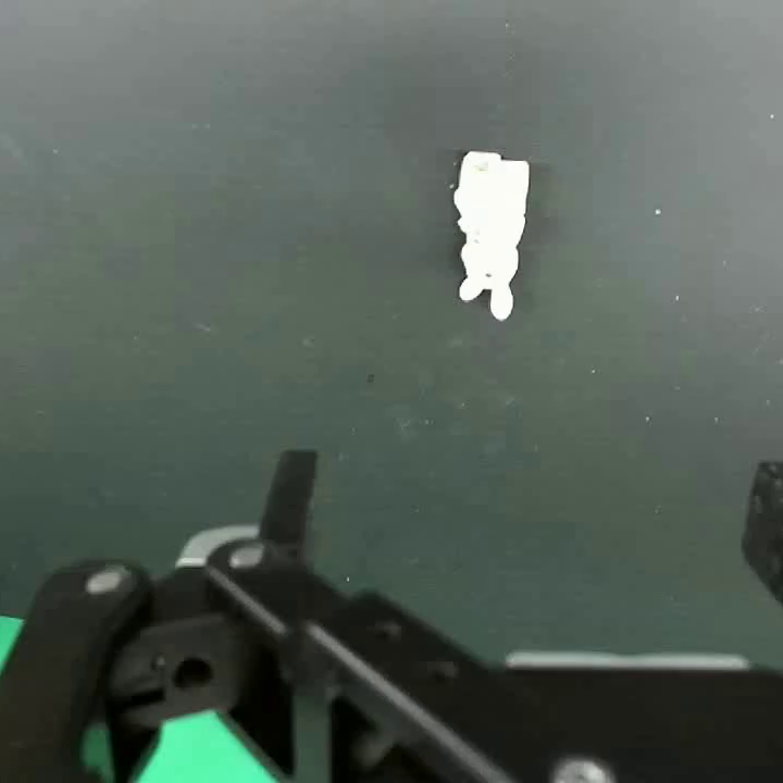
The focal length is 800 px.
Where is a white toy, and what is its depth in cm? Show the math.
Position in the image: (493, 219)
Edges: (481, 293), (495, 152)
Apparent size = sqrt((495 - 481)^2 + (293 - 152)^2) = 142 px
Physical size ≈ 8.1 cm
Depth = focal length * physical size / apparent size = 800 * 8.1 / 142 = 45.6 cm
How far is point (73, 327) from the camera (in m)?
0.555
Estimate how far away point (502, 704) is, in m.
0.079
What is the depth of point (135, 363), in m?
0.569
